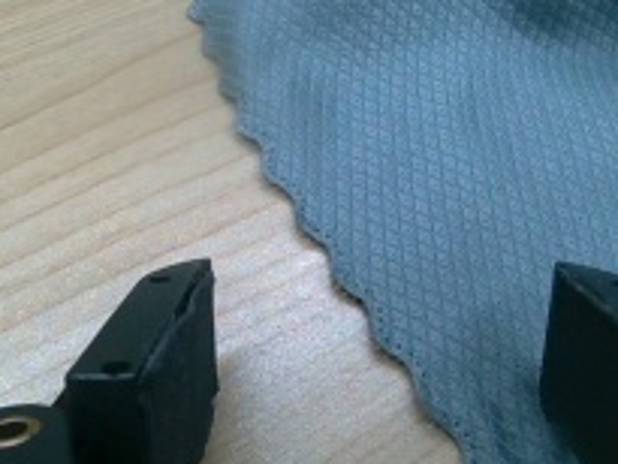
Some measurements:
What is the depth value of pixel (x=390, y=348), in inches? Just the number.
4.3
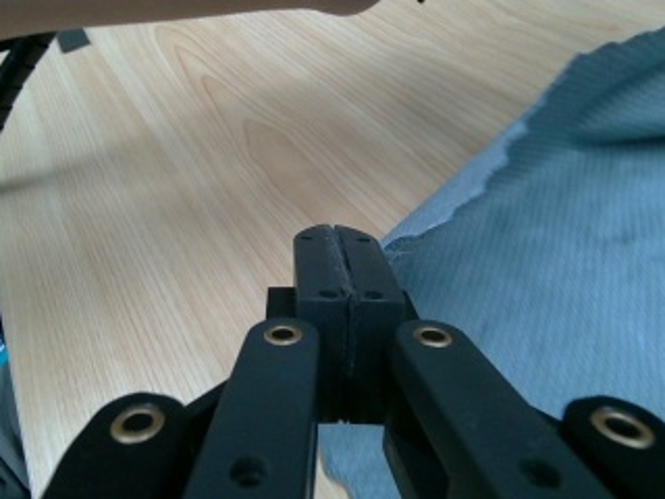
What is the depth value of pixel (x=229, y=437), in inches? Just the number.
2.0
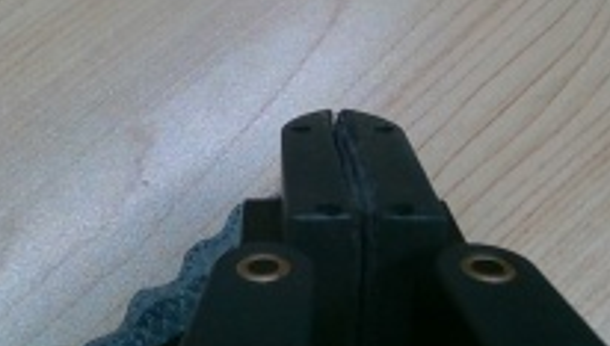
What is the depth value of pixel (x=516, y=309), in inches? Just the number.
2.7
